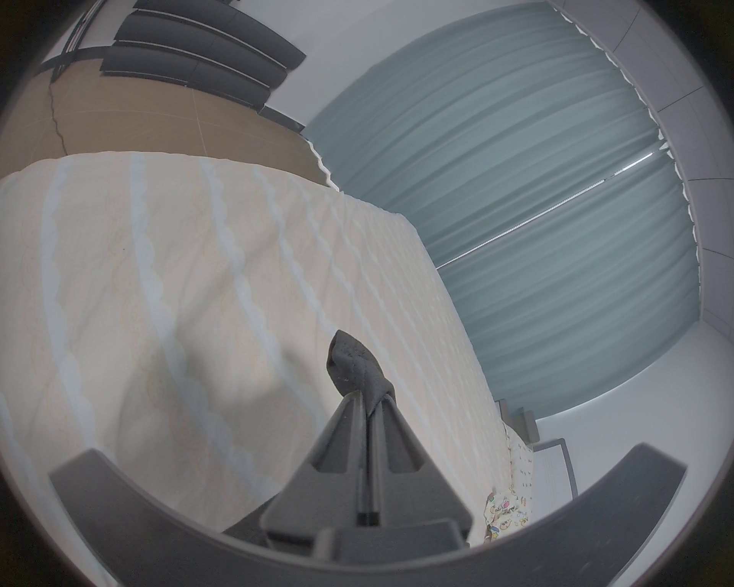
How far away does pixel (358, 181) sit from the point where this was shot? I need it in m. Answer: About 1.446 meters
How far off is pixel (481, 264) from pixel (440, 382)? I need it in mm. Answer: About 1062 millimeters
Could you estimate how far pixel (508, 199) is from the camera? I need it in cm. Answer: About 103.5 centimeters
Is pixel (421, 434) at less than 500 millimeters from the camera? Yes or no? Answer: Yes
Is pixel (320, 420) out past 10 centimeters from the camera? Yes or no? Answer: Yes
